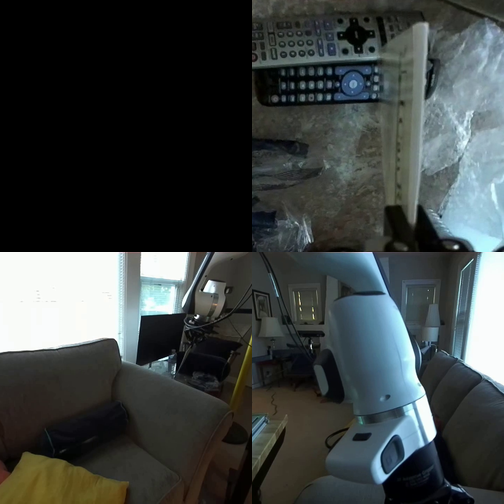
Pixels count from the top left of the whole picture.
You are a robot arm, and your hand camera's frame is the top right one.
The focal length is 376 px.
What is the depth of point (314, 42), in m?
0.360
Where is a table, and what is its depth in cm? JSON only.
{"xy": [347, 194], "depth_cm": 52.6}
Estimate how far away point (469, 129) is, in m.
0.490
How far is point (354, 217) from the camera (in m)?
0.558
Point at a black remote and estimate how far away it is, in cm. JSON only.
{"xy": [316, 87], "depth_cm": 38.3}
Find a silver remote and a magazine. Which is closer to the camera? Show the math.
Silver remote: pixel (295, 43), depth ≈ 35.7 cm
Magazine: pixel (411, 118), depth ≈ 15.6 cm
Comparison: 15.6 < 35.7
Closer to the camera: magazine
